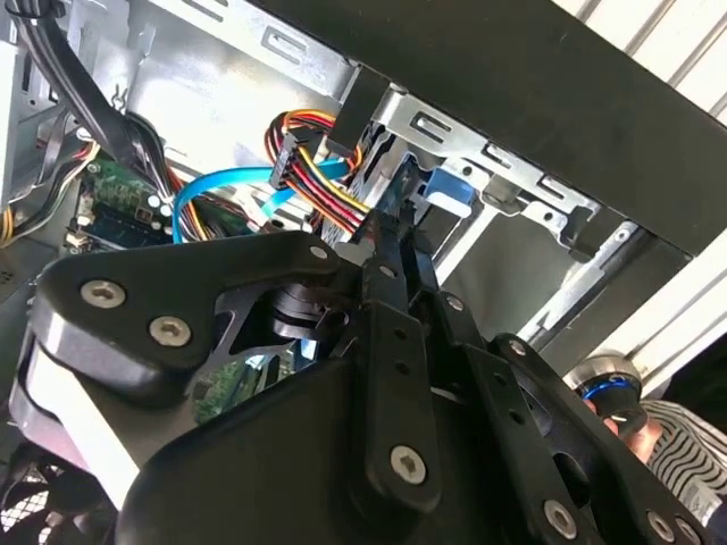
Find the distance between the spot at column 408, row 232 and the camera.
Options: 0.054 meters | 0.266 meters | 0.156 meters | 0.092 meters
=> 0.156 meters
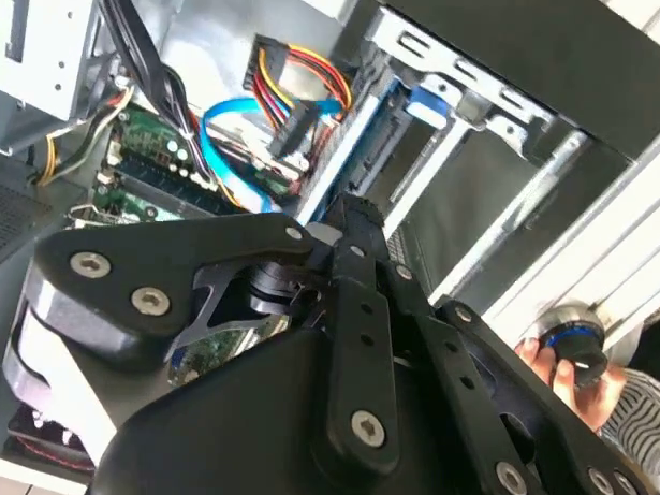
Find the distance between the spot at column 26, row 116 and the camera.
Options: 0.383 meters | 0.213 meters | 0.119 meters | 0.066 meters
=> 0.213 meters
